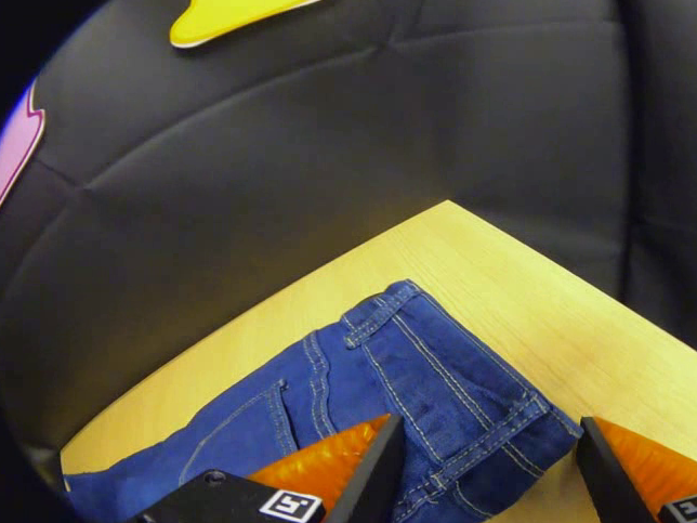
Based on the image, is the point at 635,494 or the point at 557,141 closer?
the point at 635,494

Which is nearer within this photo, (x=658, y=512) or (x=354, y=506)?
(x=658, y=512)

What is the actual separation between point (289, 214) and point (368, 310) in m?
0.129

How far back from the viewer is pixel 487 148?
312 millimetres

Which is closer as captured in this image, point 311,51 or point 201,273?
point 311,51

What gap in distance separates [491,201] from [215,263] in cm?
29.8

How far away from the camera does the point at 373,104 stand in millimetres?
265

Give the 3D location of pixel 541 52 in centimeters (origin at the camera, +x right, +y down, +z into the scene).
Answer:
(16.1, -24.2, 24.5)

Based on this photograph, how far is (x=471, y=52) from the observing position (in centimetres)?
24.3

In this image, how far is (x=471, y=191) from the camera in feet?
1.124

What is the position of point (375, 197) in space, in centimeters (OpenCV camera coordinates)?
(2.3, -6.8, 32.3)

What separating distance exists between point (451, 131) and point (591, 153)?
19.5 cm

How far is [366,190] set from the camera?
31.4 cm

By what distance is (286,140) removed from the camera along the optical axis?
10.54 inches

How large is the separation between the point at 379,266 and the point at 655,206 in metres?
0.385

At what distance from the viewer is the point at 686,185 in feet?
0.868

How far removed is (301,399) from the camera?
20.7cm
